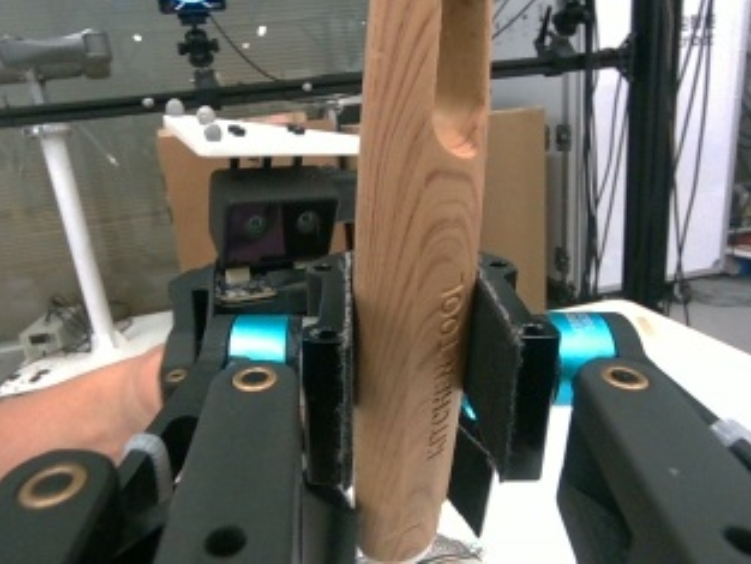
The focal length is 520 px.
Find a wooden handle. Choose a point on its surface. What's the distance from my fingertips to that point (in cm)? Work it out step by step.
Where the fingertips would meet: at (394, 314), depth ≈ 11.2 cm
Wooden handle: at (428, 37), depth ≈ 7.6 cm
Forward = object depth - fingertip depth = 7.6 - 11.2 = -3.6 cm
Right of the fingertips ≈ 0.2 cm
Down from the fingertips ≈ -4.3 cm
Total distance = √(forward² + right² + down²) = √((-3.6)² + 0.2² + (-4.3)²) = 5.6 cm
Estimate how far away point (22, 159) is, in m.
2.155
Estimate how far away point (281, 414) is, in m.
0.061
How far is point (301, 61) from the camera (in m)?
2.479
